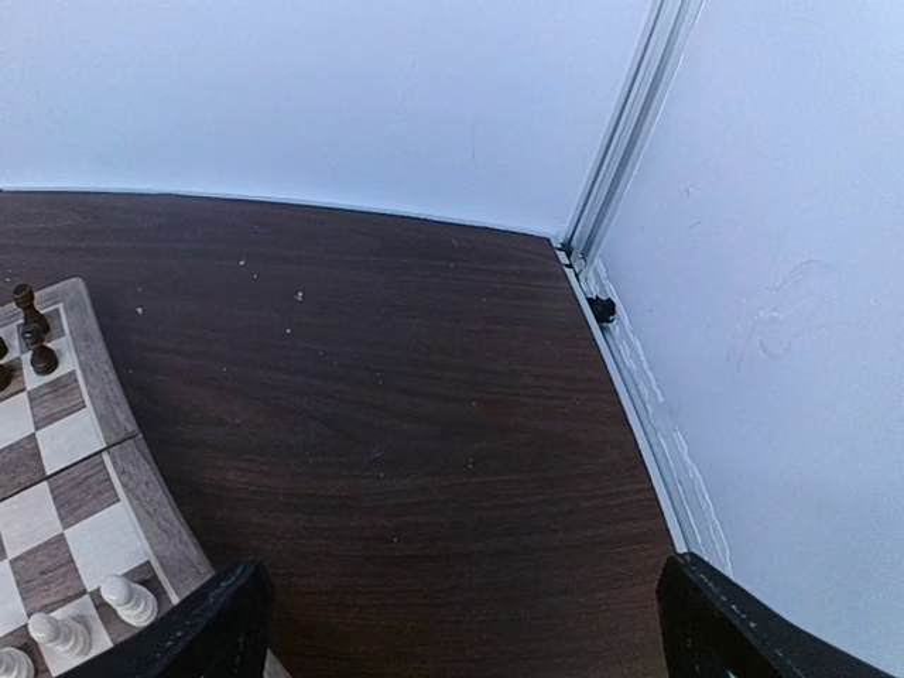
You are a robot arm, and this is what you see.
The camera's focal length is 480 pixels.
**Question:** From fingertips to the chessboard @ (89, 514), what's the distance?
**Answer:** 16.6 cm

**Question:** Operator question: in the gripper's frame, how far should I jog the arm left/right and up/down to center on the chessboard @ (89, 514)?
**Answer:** left by 15.5 cm; down by 4.1 cm

